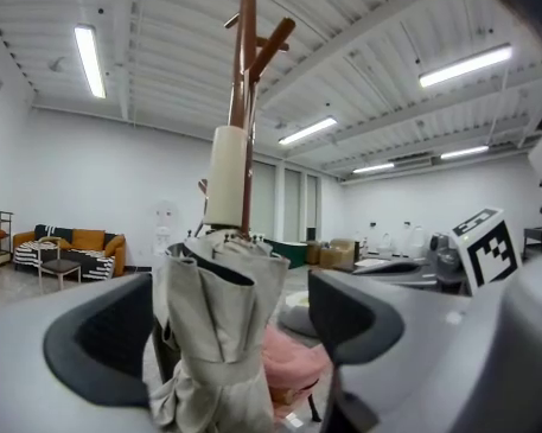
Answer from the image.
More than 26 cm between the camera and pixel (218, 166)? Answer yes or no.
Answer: no
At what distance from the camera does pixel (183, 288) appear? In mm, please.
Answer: 93 mm
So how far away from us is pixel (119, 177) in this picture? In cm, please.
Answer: 217.4 cm
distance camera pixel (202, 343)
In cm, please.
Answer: 9.5 cm
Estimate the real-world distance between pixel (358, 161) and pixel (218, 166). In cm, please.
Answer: 520.4 cm
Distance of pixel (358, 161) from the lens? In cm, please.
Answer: 455.1 cm
